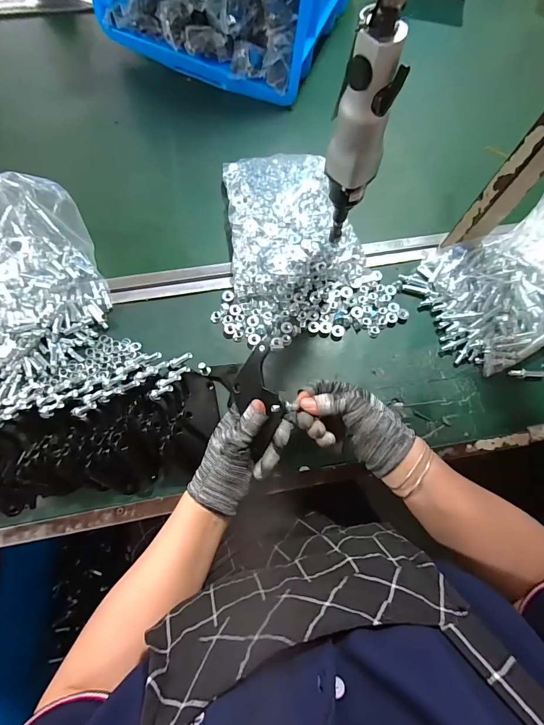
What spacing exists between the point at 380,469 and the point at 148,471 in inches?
10.50

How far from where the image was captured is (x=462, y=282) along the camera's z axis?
1.582 feet

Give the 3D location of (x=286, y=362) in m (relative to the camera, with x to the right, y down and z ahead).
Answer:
(0.020, 0.000, 0.486)

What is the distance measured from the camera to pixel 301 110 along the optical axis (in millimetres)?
629

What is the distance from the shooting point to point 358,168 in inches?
14.07

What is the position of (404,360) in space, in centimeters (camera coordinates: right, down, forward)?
(18.4, -0.3, 49.3)

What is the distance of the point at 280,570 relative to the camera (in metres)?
0.299

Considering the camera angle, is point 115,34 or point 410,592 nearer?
point 410,592

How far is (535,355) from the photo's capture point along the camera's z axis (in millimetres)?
496

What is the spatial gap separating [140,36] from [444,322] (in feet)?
2.363

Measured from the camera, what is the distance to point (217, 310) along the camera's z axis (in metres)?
0.498

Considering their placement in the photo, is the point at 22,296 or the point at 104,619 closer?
the point at 104,619

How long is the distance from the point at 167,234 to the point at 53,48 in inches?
20.03

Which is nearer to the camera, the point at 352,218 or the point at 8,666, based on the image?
the point at 8,666

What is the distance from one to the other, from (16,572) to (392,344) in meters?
0.924

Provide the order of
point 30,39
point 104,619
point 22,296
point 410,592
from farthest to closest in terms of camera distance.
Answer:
1. point 30,39
2. point 22,296
3. point 104,619
4. point 410,592

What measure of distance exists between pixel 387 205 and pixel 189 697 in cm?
110.0

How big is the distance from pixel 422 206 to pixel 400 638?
1.023 meters

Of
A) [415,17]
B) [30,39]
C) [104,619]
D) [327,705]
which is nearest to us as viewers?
[327,705]

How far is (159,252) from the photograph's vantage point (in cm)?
53.6

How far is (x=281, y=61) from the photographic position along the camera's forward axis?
0.597 metres

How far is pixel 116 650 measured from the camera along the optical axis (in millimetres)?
299

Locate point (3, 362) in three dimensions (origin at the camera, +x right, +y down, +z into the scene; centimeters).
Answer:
(-34.8, 0.0, 45.9)
